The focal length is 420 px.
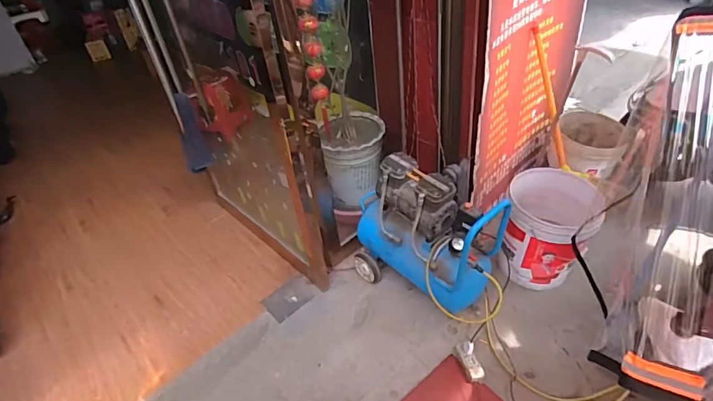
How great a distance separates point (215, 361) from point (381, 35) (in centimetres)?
128.7

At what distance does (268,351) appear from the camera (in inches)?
58.17

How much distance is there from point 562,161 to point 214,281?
1518 millimetres

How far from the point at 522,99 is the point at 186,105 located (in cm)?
130.6

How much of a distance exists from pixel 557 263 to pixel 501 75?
676mm

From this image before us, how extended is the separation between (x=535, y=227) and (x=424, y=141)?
531 millimetres

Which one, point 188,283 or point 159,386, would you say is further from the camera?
point 188,283

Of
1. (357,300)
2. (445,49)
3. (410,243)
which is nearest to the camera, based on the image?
(445,49)

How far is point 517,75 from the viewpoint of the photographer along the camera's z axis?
1.471 m

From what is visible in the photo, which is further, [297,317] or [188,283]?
[188,283]

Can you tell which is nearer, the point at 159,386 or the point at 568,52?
the point at 159,386

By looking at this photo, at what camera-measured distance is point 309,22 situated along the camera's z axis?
1378 millimetres

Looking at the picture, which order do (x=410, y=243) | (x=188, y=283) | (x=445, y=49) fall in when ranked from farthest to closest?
(x=188, y=283) > (x=410, y=243) > (x=445, y=49)

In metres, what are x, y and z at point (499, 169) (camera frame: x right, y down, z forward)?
(0.582, -0.126, 1.713)

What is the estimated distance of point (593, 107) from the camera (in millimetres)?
2313

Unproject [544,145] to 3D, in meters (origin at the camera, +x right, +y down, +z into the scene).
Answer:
(0.805, -0.237, 1.808)

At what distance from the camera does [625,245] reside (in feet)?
4.633

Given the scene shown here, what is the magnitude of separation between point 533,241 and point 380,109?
76.7 centimetres

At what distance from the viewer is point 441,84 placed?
4.448 feet

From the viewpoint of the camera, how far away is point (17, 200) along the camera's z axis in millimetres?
2114

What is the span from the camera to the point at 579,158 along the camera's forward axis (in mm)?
1681

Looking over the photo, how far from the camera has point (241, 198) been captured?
5.997 ft

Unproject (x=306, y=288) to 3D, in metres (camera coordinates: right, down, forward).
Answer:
(-0.201, 0.351, 1.686)
